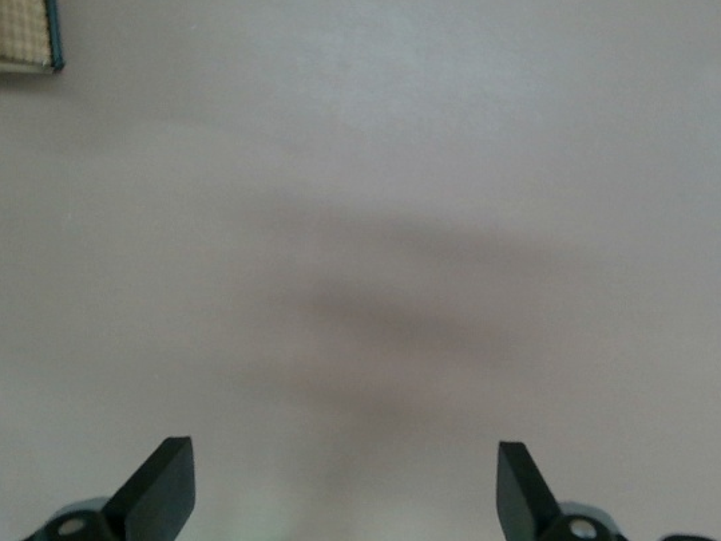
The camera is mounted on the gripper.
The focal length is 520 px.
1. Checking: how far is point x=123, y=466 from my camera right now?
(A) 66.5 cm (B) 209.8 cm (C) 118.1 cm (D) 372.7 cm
A
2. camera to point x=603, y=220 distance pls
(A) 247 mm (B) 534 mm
B
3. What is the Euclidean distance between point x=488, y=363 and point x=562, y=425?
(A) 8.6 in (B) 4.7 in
B
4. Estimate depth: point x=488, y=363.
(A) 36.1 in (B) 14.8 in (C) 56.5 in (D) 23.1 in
D
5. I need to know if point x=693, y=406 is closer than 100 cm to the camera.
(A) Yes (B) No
A
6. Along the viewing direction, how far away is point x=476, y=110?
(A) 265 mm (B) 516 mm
B
